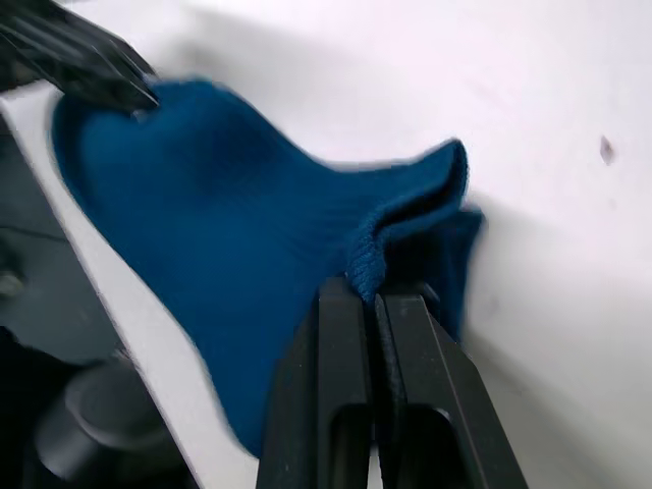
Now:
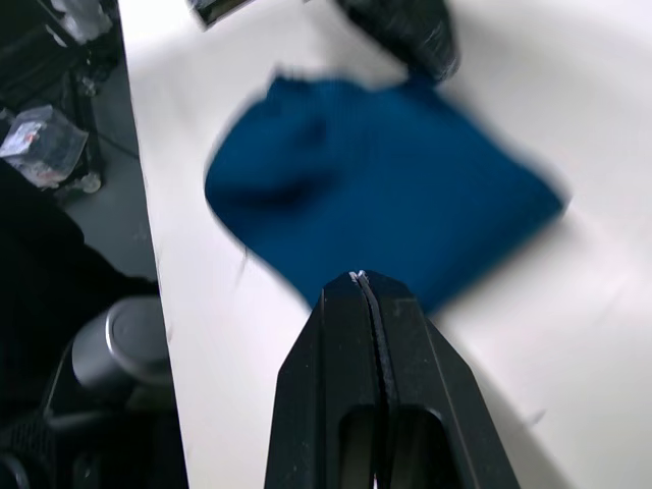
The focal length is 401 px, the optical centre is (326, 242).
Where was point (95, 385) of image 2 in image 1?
[78, 473]
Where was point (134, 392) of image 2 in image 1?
[123, 464]
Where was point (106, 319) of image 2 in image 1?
[66, 402]
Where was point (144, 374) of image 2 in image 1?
[128, 441]
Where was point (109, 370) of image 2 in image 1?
[89, 451]
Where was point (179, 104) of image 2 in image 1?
hidden
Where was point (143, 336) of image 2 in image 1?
[115, 404]
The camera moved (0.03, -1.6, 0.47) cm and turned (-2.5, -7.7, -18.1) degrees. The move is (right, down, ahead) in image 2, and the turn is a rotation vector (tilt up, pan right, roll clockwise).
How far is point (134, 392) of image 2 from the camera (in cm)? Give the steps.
In image 1: (123, 464)
Lens distortion: small
Corrected for the turn = (123, 464) rotated by (2.5, 7.7, 18.1) degrees = (139, 369)
Disparity in y = 369 - 392 = -23 px
Pixels from centre = 369 - 242 = 127 px
Depth = (focal length × move down - pixels from centre × move ahead) / disparity = (401 × (-1.6) - 127 × 0.47) / (-23) = (-641.6 - 59.69) / (-23) = -701.29 / (-23) = 30.5 cm
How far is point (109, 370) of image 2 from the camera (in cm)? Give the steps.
In image 1: (89, 451)
Lens distortion: small
Corrected for the turn = (89, 451) rotated by (2.5, 7.7, 18.1) degrees = (115, 347)
Disparity in y = 347 - 370 = -23 px
Pixels from centre = 347 - 242 = 105 px
Depth = (focal length × move down - pixels from centre × move ahead) / disparity = (401 × (-1.6) - 105 × 0.47) / (-23) = (-641.6 - 49.35) / (-23) = -690.95 / (-23) = 30.0 cm
